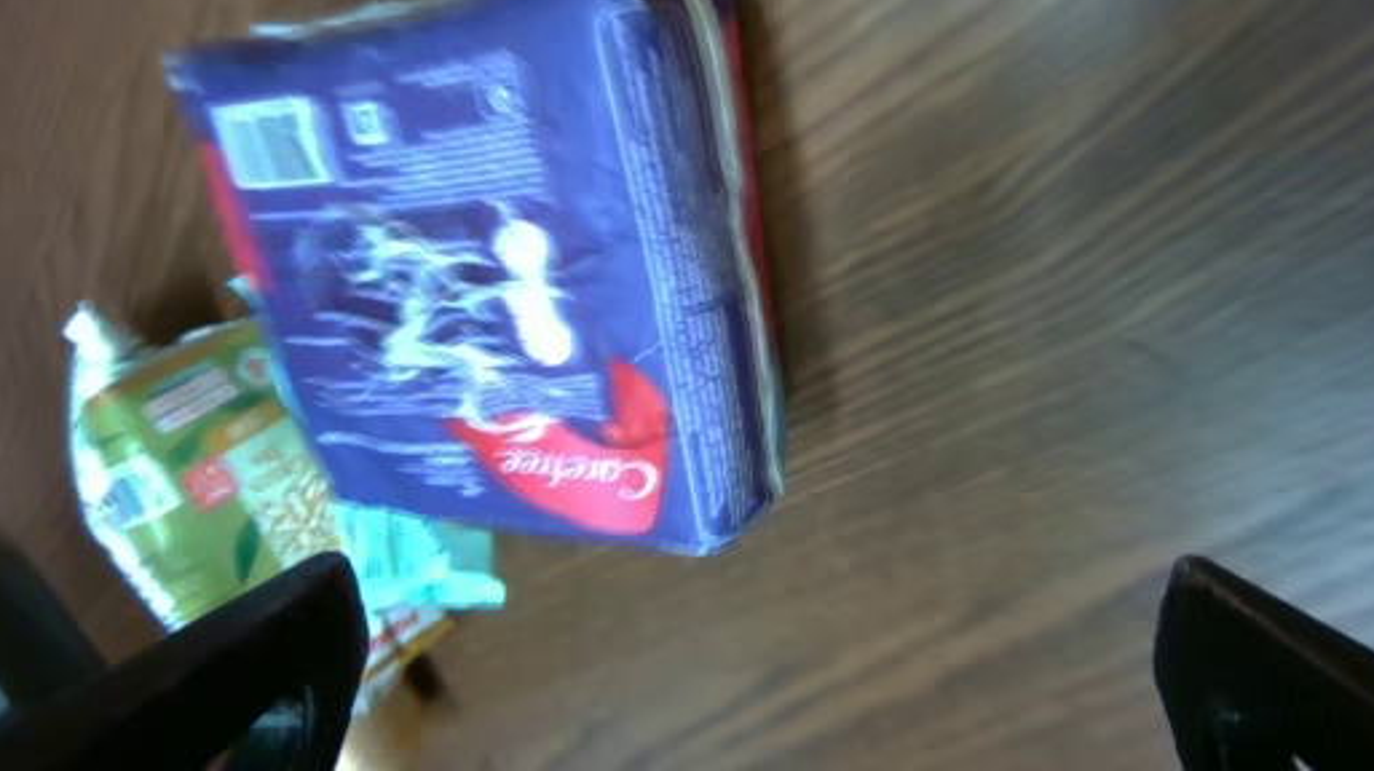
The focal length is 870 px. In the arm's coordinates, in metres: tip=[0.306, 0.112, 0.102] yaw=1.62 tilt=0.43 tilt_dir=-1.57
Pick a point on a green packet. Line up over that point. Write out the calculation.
Green packet: pixel (212, 507)
Where the gripper would land: (978, 256)
Error right in the image ≈ -0.225 m
Error up in the image ≈ -0.109 m
Image right, in the arm's axes = (cos(yaw), sin(yaw)) = (cos(1.62), sin(1.62)) = (-0.049, 0.999)
Image up, in the arm's axes = (-sin(yaw), cos(yaw)) = (-0.999, -0.049)
Move = error right × image right + error up × image up = -0.225 × (-0.049, 0.999) + (-0.109) × (-0.999, -0.049) = (0.120, -0.219) m
Goal = tip + move = (0.306, 0.112) + (0.120, -0.219) = (0.426, -0.107) m
Distance to move = √(0.120² + (-0.219)²) = 0.250 m
Lined up to begin with (within 0.02 m)? 0.250 ≥ 0.02, so no
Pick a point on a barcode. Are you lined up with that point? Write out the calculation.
Barcode: pixel (266, 129)
Where the gripper would land: (978, 256)
Error right in the image ≈ -0.144 m
Error up in the image ≈ 0.025 m
Image right, in the arm's axes = (cos(yaw), sin(yaw)) = (cos(1.62), sin(1.62)) = (-0.049, 0.999)
Image up, in the arm's axes = (-sin(yaw), cos(yaw)) = (-0.999, -0.049)
Move = error right × image right + error up × image up = -0.144 × (-0.049, 0.999) + 0.025 × (-0.999, -0.049) = (-0.018, -0.145) m
Goal = tip + move = (0.306, 0.112) + (-0.018, -0.145) = (0.288, -0.033) m
Distance to move = √((-0.018)² + (-0.145)²) = 0.146 m
Lined up (within 0.02 m)? 0.146 ≥ 0.02, so no
